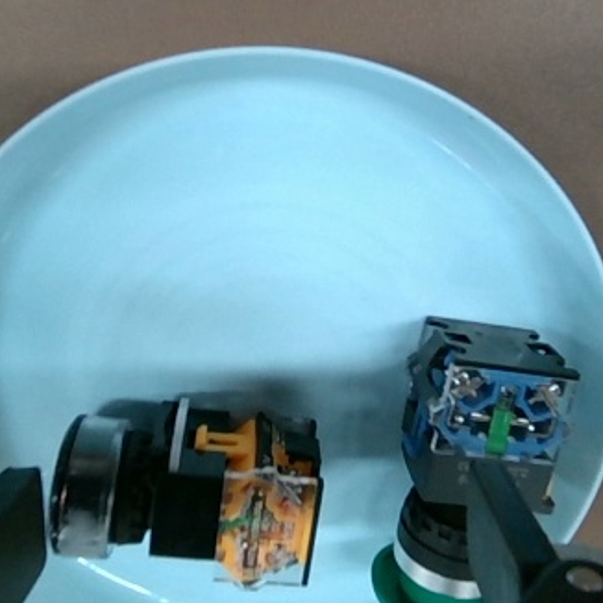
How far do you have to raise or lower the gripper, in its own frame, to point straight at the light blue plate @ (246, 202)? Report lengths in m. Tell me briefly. You'd move 0.061 metres up.
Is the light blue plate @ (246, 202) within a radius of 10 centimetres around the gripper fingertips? Yep.
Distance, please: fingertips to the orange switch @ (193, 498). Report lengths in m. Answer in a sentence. Distance from the claw tips to the orange switch @ (193, 498) is estimated at 0.024 metres.
